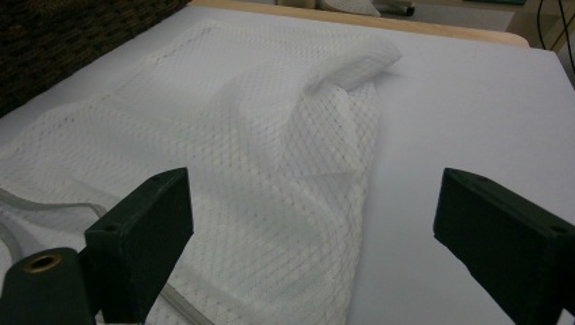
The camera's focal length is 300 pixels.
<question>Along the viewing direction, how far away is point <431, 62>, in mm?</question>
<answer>307 mm.</answer>
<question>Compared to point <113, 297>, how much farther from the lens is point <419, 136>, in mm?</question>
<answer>169 mm.</answer>
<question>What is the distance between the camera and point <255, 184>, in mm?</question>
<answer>197 mm.</answer>
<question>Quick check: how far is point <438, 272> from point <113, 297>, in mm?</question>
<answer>155 mm.</answer>
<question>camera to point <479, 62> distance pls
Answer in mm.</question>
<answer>306 mm.</answer>
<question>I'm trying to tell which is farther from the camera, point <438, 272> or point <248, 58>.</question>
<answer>Point <248, 58>.</answer>
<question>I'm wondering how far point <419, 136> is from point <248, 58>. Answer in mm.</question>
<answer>194 mm.</answer>
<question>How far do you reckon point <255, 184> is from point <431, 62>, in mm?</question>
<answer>237 mm.</answer>
